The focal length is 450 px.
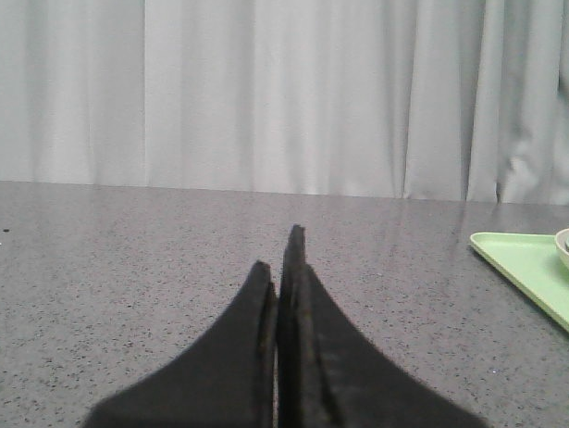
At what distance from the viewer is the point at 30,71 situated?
715mm

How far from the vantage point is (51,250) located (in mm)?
480

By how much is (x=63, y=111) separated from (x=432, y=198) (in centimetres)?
62.6

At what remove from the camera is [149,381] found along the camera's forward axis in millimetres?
65

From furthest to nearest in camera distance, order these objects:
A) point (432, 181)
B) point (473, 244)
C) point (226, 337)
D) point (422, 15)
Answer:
point (432, 181), point (422, 15), point (473, 244), point (226, 337)

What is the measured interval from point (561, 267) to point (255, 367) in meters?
0.51

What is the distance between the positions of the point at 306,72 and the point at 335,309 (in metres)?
0.67

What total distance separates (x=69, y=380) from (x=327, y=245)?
0.31 m

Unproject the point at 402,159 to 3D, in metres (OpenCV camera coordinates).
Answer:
(0.199, -0.091, 0.758)

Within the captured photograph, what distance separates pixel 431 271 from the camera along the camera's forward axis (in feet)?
1.52

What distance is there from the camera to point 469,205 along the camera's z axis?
0.75m

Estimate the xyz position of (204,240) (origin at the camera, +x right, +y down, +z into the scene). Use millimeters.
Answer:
(-92, 30, 529)

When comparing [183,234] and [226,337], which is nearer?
[226,337]

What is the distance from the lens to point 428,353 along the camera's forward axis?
0.32 metres

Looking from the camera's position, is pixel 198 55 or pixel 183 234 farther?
pixel 198 55

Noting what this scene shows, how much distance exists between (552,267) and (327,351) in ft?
1.62

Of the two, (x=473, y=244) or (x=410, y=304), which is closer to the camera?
(x=410, y=304)

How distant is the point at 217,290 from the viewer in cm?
40.4

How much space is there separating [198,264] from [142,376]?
0.18m

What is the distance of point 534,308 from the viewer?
39.8cm

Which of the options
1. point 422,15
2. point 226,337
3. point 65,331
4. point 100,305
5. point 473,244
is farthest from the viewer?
point 422,15

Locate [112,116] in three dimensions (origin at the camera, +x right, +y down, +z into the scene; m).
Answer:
(-0.278, -0.158, 0.733)

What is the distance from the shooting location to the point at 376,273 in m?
0.45
